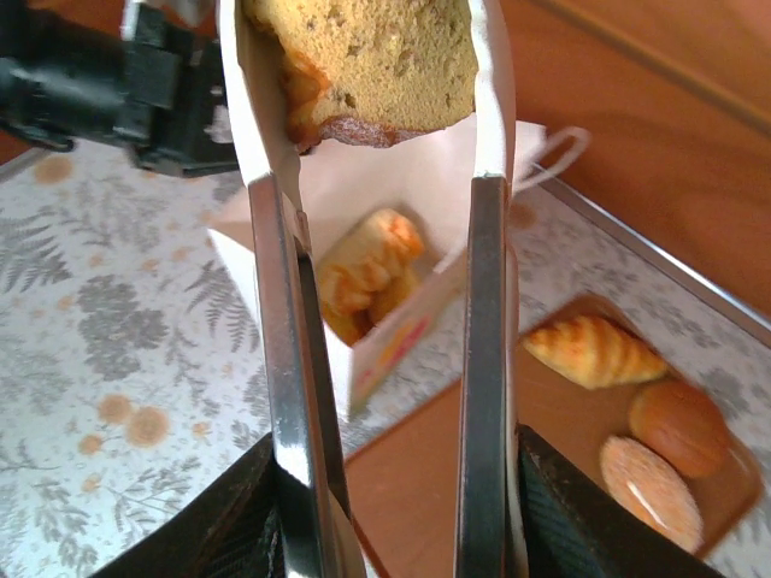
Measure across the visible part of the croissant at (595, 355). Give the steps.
Real span ≈ 7.7 cm
Endpoints: (578, 384), (614, 324)
Span in pixels = sqrt((614 - 578)^2 + (384 - 324)^2) = 70 px
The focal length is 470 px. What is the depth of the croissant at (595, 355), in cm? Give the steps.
Depth = focal length * real span / span in pixels = 470 * 7.7 / 70 = 51.7 cm
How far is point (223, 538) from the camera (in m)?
0.059
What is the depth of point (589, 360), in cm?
48.0
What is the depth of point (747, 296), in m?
0.581
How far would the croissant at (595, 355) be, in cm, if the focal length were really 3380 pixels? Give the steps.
Depth = focal length * real span / span in pixels = 3380 * 7.7 / 70 = 371.8 cm
